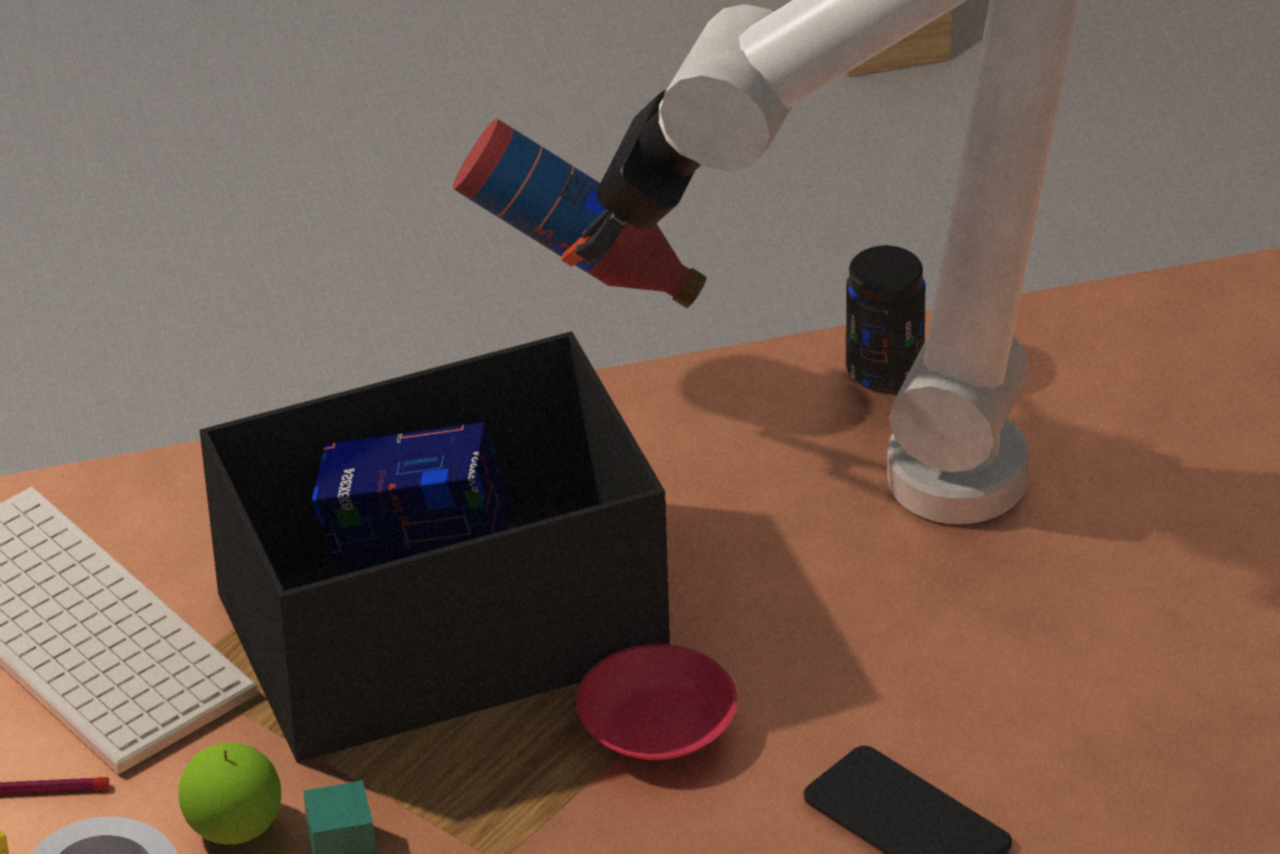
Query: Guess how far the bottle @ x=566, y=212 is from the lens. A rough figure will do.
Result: 3.8 m, roughly.
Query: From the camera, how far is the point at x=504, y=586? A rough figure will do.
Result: 3.6 m from the camera.
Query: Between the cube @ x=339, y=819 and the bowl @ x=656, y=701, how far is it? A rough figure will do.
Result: Just about 0.3 m.
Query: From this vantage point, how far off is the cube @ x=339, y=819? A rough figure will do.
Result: Somewhere near 3.6 m.
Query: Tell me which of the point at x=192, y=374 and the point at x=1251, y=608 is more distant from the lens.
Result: The point at x=192, y=374, it's more distant.
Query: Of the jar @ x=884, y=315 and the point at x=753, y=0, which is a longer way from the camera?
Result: The point at x=753, y=0 is farther.
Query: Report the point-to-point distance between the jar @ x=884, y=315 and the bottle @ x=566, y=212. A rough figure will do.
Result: Just about 0.3 m.
